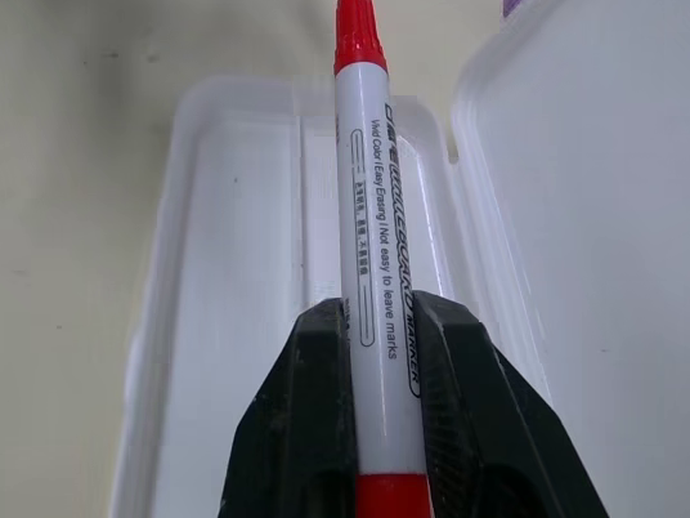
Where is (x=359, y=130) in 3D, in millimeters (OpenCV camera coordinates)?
(3, -27, 107)

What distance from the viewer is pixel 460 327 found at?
77 mm

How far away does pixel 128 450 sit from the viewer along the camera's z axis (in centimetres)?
11.8

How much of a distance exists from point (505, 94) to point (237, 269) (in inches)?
4.01

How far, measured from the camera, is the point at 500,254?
15.9 cm

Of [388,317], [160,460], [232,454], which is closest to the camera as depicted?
[232,454]

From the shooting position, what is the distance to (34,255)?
14.3 centimetres

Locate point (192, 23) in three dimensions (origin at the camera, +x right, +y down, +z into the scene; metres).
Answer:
(-0.064, -0.099, 0.211)

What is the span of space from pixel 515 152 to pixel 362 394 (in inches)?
4.17

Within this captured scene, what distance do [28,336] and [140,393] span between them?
0.118 feet

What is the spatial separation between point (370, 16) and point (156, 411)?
0.361 feet

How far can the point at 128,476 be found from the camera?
115 millimetres

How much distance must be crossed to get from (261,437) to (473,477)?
0.085ft

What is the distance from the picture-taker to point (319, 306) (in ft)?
0.299

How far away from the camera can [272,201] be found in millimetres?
163

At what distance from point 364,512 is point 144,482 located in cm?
6.5

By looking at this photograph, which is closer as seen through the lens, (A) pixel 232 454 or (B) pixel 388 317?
(A) pixel 232 454

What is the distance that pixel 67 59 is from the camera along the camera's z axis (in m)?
0.187

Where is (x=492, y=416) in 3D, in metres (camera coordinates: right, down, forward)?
(0.018, 0.020, 0.063)

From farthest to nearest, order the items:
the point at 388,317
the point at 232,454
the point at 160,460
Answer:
the point at 160,460, the point at 388,317, the point at 232,454

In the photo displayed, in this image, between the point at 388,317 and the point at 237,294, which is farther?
the point at 237,294

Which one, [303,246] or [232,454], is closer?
[232,454]

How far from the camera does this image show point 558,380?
0.139 m
